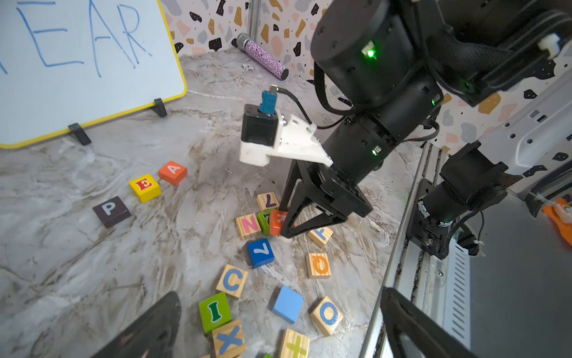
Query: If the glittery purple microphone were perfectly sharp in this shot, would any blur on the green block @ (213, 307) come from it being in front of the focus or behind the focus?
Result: In front of the focus.
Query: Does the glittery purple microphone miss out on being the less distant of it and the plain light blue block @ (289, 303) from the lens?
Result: Yes.
